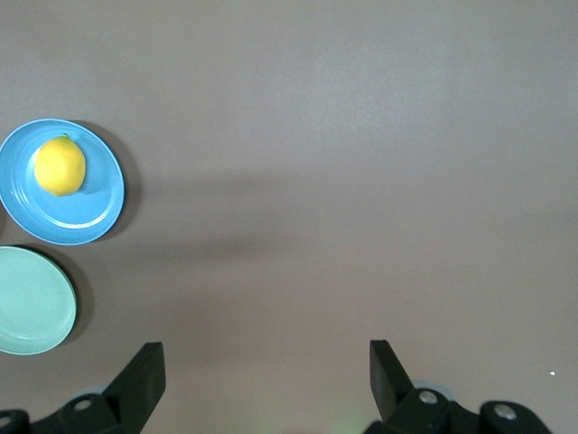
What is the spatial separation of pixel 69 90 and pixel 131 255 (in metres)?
0.271

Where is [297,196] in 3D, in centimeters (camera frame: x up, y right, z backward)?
(3.5, 1.0, -56.1)

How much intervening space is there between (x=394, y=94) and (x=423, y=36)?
9.0 centimetres

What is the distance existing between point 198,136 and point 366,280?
361 millimetres

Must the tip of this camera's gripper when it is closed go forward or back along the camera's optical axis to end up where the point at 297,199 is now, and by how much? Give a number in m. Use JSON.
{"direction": "forward", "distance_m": 0.398}

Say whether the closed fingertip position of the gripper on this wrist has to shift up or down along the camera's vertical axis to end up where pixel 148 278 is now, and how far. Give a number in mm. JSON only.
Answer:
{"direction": "down", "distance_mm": 43}

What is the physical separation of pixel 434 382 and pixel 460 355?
6.9cm

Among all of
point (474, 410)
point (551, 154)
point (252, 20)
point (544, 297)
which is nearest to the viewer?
point (252, 20)

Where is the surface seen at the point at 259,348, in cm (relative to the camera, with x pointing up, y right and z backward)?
(-23.1, -5.6, -62.1)

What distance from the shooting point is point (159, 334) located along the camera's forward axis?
0.616 metres

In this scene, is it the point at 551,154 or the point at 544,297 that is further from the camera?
the point at 544,297

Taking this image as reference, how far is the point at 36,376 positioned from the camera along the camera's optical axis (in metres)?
0.637

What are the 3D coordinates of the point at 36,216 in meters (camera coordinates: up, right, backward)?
(0.003, -0.410, -0.557)

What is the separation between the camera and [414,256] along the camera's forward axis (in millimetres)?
583

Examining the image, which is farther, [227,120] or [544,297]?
[544,297]

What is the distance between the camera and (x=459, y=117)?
0.533 metres

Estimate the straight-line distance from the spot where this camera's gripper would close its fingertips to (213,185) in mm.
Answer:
425

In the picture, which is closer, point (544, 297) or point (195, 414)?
point (544, 297)

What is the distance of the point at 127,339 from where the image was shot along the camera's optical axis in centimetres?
61.9

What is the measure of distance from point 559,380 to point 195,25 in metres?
0.863

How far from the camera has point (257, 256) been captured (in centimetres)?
58.3

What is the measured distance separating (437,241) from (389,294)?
119 mm

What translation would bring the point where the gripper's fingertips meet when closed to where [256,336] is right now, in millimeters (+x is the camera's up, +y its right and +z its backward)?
(-149, -51, -452)

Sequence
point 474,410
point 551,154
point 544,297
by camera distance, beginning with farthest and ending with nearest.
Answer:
point 474,410 > point 544,297 > point 551,154

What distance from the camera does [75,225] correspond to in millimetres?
565

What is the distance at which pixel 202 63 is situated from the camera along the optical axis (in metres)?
0.517

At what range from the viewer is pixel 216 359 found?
0.626 metres
